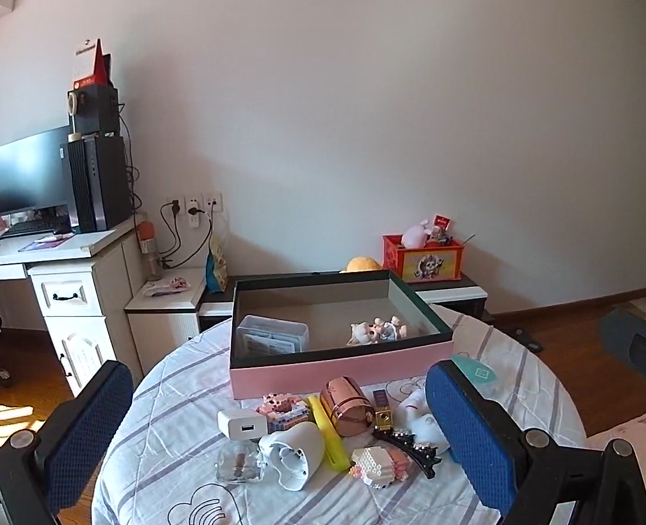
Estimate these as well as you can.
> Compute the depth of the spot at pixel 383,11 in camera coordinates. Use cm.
In this image, the depth of the spot at pixel 383,11 is roughly 134.0cm.
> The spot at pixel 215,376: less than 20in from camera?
yes
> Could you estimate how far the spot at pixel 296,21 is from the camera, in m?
The camera is separated from the spot at pixel 296,21 by 1.313m.
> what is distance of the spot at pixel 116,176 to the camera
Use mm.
The spot at pixel 116,176 is at a depth of 1238mm.
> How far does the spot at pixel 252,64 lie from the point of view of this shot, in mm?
In this image, the depth of the spot at pixel 252,64 is roughly 1349mm.
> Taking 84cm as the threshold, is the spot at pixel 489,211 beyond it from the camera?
yes
